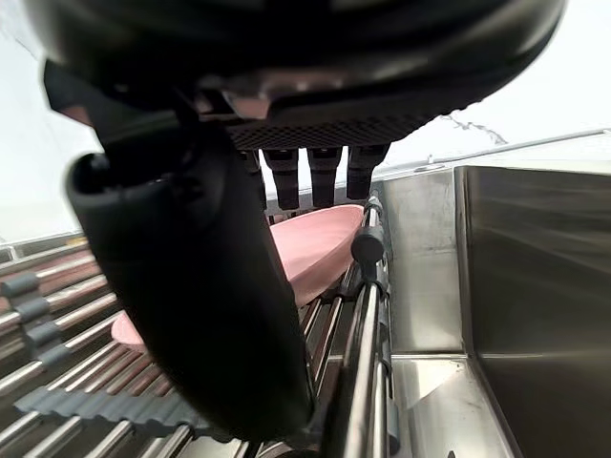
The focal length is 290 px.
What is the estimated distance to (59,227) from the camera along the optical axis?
0.590 metres

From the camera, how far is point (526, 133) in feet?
1.136

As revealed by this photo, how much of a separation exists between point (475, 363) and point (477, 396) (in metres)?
0.030

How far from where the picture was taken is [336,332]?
0.354ft

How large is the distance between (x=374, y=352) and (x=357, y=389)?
0.015 meters

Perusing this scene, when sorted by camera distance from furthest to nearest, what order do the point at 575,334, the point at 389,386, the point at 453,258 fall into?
the point at 453,258
the point at 575,334
the point at 389,386

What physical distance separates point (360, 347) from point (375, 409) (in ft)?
0.067

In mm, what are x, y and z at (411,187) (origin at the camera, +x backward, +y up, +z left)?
(-259, 42, -91)

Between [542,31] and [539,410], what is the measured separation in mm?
220

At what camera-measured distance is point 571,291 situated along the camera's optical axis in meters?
0.141

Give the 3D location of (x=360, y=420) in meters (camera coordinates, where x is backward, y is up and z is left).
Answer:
(-0.068, -0.044, -0.012)

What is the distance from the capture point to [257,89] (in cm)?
4.9

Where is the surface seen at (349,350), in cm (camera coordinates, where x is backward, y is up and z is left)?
(-9.2, -3.8, -1.2)

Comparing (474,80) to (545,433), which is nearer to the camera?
(474,80)

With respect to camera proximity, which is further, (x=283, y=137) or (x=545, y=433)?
(x=545, y=433)

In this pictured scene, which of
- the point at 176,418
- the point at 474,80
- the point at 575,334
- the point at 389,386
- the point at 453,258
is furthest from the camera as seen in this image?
the point at 453,258

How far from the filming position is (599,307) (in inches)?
5.01

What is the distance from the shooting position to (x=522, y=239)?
0.172 metres

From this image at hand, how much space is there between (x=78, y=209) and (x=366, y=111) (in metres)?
0.055

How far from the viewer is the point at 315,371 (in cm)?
9.0

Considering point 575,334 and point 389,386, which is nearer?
point 389,386

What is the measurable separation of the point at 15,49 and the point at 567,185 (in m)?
0.839

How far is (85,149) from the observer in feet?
1.739
